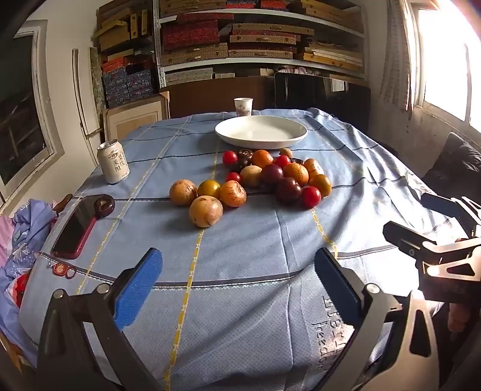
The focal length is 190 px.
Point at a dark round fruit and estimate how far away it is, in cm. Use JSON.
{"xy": [288, 190], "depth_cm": 26.3}
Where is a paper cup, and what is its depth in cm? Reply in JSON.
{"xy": [243, 103], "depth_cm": 62.3}
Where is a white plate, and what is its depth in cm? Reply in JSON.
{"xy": [256, 132], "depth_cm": 53.3}
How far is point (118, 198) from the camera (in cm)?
31.2
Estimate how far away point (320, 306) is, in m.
0.133
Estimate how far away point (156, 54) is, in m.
1.049
